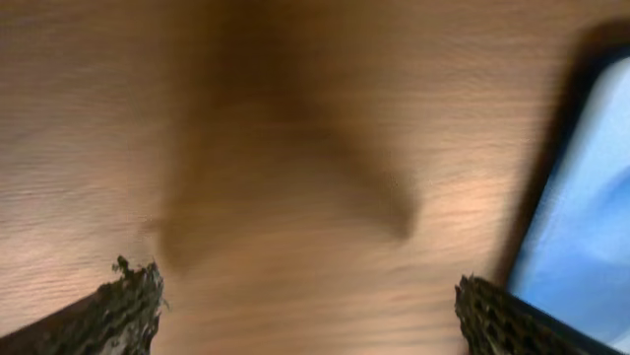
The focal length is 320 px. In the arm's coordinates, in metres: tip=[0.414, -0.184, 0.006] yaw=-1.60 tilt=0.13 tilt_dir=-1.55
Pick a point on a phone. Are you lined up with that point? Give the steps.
Phone: at (569, 279)
Where the gripper would land: (307, 258)
Gap right in the picture ≈ 0.103 m
Gap up in the picture ≈ -0.017 m
Picture right, in the arm's axes = (cos(yaw), sin(yaw)) = (cos(-1.60), sin(-1.60)) = (-0.029, -1.000)
Picture up, in the arm's axes = (-sin(yaw), cos(yaw)) = (1.000, -0.029)
Move = gap right × picture right + gap up × picture up = 0.103 × (-0.029, -1.000) + (-0.017) × (1.000, -0.029) = (-0.020, -0.103) m
Goal = tip + move = (0.414, -0.184) + (-0.020, -0.103) = (0.394, -0.287) m
Length of the move = √((-0.020)² + (-0.103)²) = 0.105 m
Lined up (within 0.02 m)? 0.105 ≥ 0.02, so no
